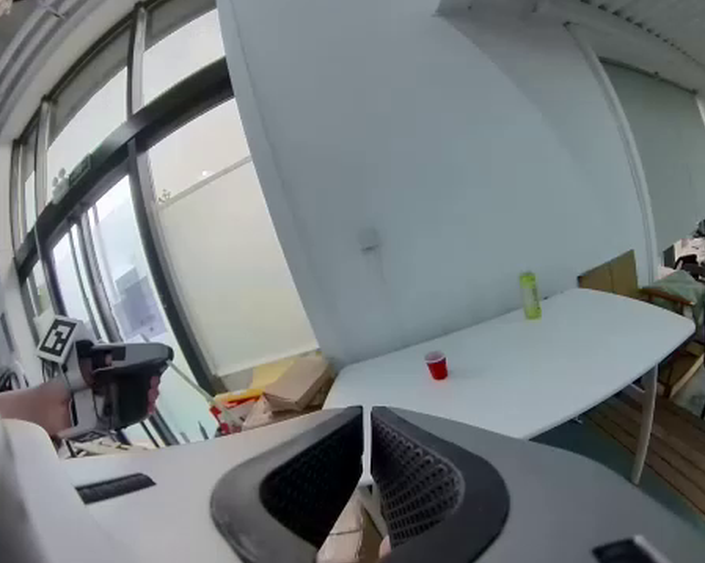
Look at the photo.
[INFO] the green bottle @ (531, 295) depth estimate (cm): 72.8
[INFO] camera depth of the small red cup @ (435, 366) (cm): 64.6
[INFO] distance camera to pixel (349, 257) (cm): 101.9
[INFO] pixel (355, 141) camera range (cm): 95.9
[INFO] pixel (195, 177) observed depth (cm): 132.4
[INFO] pixel (182, 192) compared to pixel (289, 388), nearer: pixel (289, 388)
